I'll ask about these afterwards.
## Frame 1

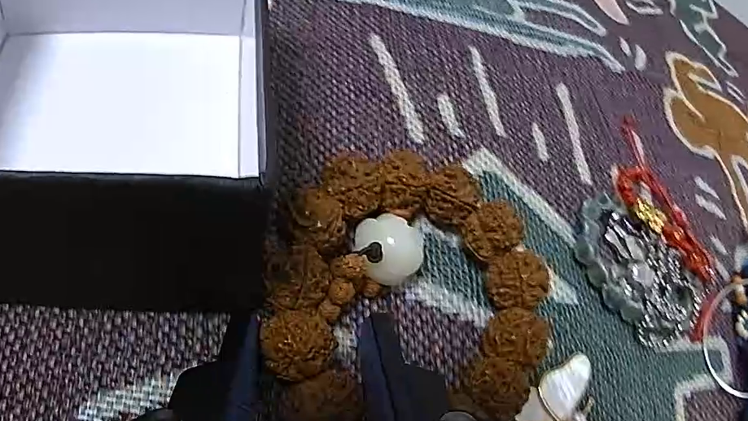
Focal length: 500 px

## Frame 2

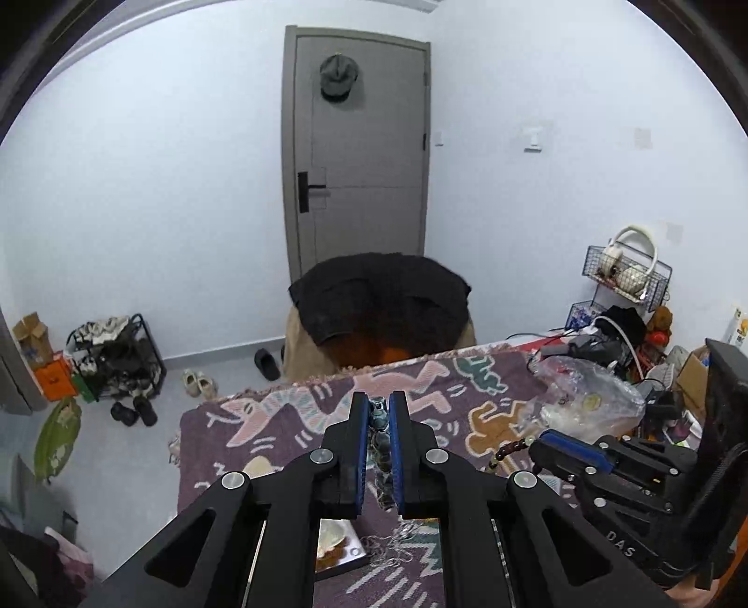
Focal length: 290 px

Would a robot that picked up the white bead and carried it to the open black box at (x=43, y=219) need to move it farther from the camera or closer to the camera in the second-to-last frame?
Closer
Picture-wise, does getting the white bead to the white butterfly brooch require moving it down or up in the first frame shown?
Down
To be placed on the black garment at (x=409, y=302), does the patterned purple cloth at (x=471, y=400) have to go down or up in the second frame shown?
Up
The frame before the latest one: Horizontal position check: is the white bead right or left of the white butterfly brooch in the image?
Left
